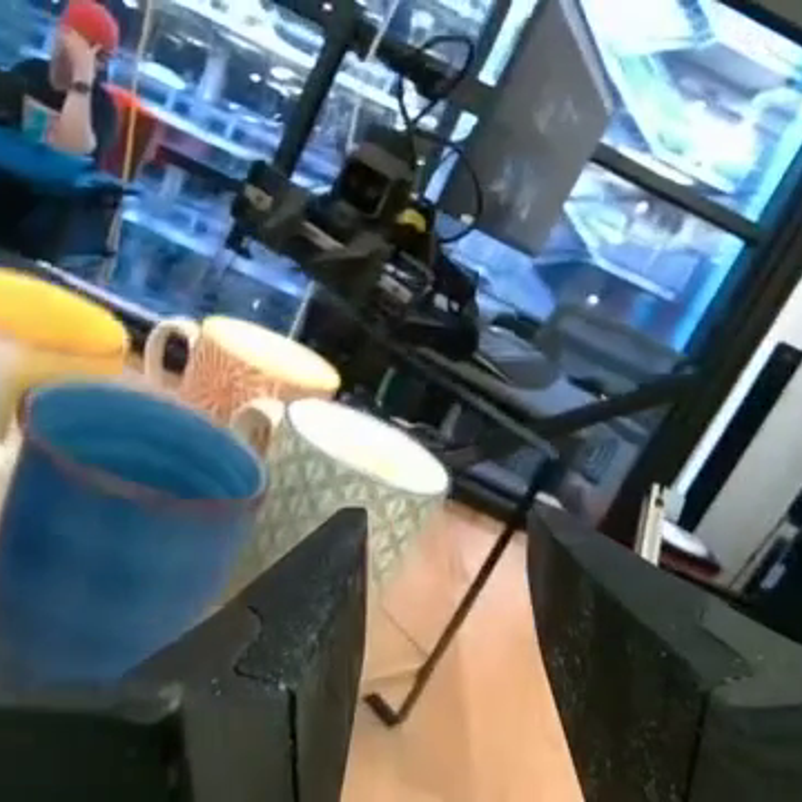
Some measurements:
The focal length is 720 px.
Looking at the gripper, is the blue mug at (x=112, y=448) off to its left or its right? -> left
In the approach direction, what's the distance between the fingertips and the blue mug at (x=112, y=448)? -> about 15.2 centimeters
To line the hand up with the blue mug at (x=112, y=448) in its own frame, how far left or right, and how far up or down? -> 11.0 centimeters to the left, 5.1 centimeters down
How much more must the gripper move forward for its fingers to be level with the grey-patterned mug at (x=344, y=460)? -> about 21.8 centimeters
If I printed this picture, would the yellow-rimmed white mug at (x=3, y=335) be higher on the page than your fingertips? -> yes
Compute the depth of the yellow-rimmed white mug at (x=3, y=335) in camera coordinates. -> about 28.7 centimeters
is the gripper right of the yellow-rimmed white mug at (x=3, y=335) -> yes
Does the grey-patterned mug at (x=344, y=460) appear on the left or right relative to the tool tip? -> left
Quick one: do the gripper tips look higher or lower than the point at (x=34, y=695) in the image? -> higher
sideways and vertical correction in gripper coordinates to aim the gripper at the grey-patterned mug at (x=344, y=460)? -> 2.7 centimeters to the left, 8.5 centimeters down
